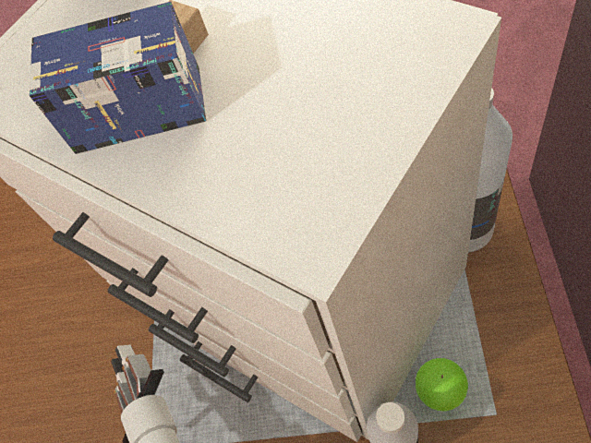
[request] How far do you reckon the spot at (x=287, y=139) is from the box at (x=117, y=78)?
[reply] 0.136 metres
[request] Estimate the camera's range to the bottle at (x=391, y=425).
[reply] 0.691 metres
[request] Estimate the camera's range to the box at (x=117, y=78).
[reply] 0.482 metres
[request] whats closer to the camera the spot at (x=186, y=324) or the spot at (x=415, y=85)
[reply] the spot at (x=415, y=85)
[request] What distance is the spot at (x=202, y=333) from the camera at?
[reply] 0.816 metres
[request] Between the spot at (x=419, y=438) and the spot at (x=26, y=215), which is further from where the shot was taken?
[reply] the spot at (x=26, y=215)
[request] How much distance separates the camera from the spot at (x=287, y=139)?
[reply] 0.517 metres
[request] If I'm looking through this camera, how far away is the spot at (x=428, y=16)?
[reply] 0.556 metres
